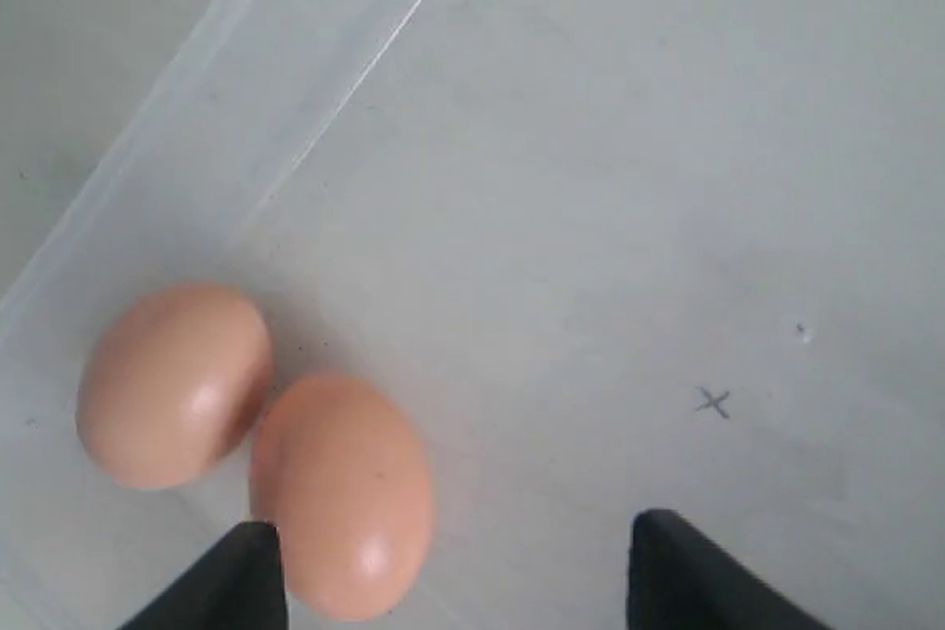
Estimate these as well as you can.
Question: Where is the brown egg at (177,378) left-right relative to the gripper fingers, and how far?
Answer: left: 6.4cm

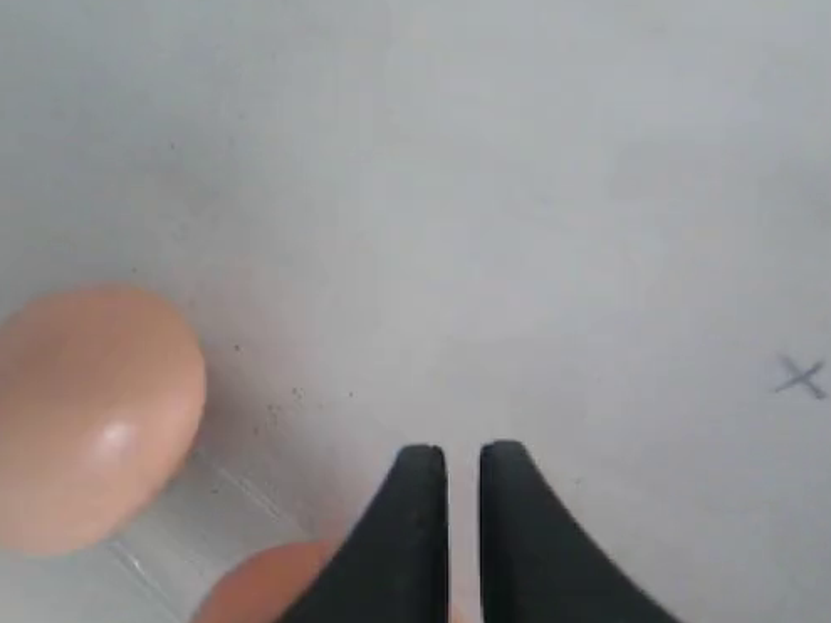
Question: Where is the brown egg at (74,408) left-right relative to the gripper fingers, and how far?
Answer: left: 6.8cm

